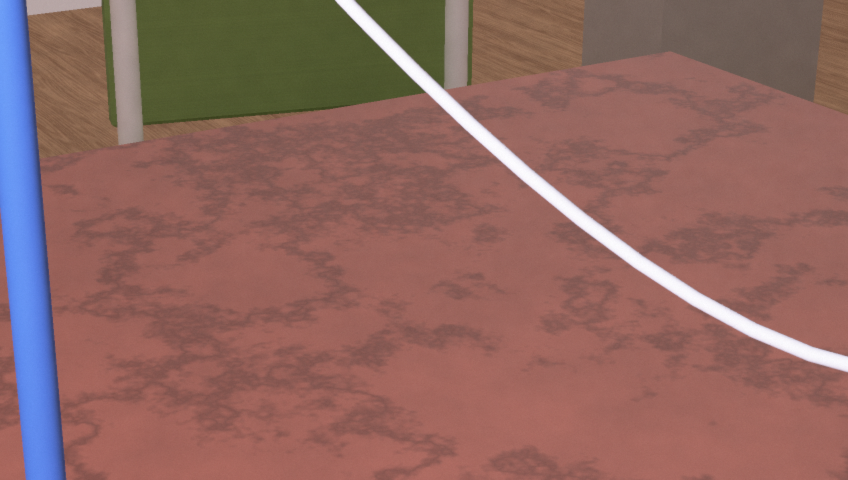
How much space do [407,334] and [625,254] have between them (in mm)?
434

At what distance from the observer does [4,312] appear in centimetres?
84.6

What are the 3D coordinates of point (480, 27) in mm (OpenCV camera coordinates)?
(154, -581, 4481)

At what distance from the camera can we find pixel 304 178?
40.92 inches

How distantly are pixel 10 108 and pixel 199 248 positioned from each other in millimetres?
461

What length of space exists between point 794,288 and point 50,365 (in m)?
0.493

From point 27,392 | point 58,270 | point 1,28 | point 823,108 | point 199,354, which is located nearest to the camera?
point 1,28

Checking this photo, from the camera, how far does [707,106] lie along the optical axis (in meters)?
1.190

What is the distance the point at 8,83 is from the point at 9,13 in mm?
20

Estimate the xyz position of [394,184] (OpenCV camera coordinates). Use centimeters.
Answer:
(-1.9, -3.5, 103.0)

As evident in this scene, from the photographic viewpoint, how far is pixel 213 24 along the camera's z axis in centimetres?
180.3

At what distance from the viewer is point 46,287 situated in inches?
19.51

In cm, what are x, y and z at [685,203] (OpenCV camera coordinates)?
(16.0, -2.2, 100.3)

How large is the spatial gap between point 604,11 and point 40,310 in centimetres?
185.5

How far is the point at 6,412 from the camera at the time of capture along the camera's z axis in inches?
29.31

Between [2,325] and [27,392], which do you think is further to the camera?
[2,325]

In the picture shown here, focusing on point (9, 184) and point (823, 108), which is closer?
point (9, 184)

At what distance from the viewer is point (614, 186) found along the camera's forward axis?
1030 mm

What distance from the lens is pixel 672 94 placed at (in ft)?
3.993

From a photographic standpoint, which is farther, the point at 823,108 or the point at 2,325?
the point at 823,108

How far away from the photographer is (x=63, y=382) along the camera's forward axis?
77.3cm

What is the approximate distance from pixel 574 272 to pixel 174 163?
302 mm

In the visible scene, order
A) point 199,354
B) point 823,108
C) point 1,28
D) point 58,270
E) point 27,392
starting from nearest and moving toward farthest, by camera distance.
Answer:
point 1,28 → point 27,392 → point 199,354 → point 58,270 → point 823,108
